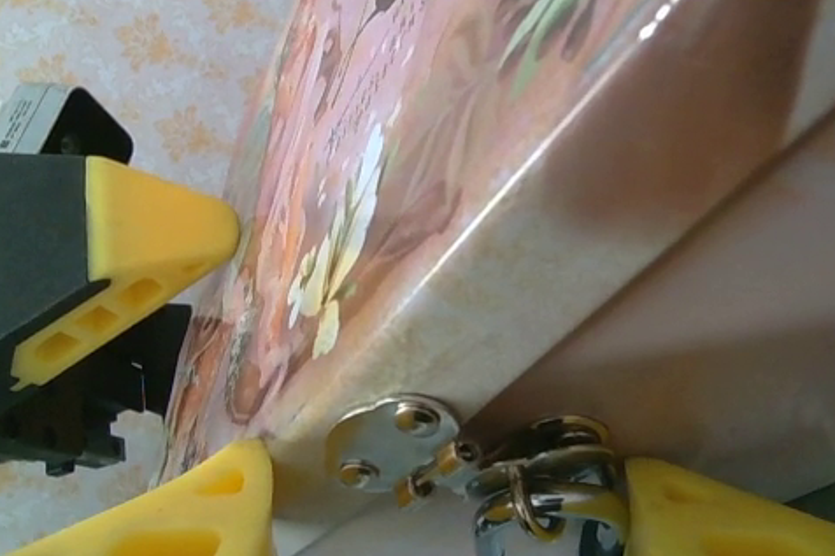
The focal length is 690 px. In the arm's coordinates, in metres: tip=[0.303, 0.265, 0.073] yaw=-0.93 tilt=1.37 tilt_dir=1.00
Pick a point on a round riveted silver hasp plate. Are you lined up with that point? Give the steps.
Round riveted silver hasp plate: at (385, 448)
Spot straight below the gripper: (464, 492)
Gap right in the picture ≈ 0.001 m
Gap up in the picture ≈ 0.003 m
Picture right, in the arm's axes = (cos(yaw), sin(yaw)) = (cos(-0.93), sin(-0.93)) = (0.598, -0.802)
Picture up, in the arm's axes = (-sin(yaw), cos(yaw)) = (0.802, 0.598)
Move = gap right × picture right + gap up × picture up = 0.001 × (0.598, -0.802) + 0.003 × (0.802, 0.598) = (0.003, 0.001) m
New position = tip + move = (0.303, 0.265) + (0.003, 0.001) = (0.306, 0.266) m
Length of the move = √(0.003² + 0.001²) = 0.003 m
Lined up (within 0.02 m)? 0.003 < 0.02, so yes
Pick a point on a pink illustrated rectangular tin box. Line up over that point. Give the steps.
Pink illustrated rectangular tin box: at (595, 48)
Spot straight below the gripper: (464, 492)
Gap right in the picture ≈ 0.057 m
Gap up in the picture ≈ 0.015 m
Picture right, in the arm's axes = (cos(yaw), sin(yaw)) = (cos(-0.93), sin(-0.93)) = (0.598, -0.802)
Picture up, in the arm's axes = (-sin(yaw), cos(yaw)) = (0.802, 0.598)
Move = gap right × picture right + gap up × picture up = 0.057 × (0.598, -0.802) + 0.015 × (0.802, 0.598) = (0.046, -0.037) m
New position = tip + move = (0.303, 0.265) + (0.046, -0.037) = (0.349, 0.228) m
Length of the move = √(0.046² + (-0.037)²) = 0.059 m
Lined up already (within 0.02 m)? 0.059 ≥ 0.02, so no
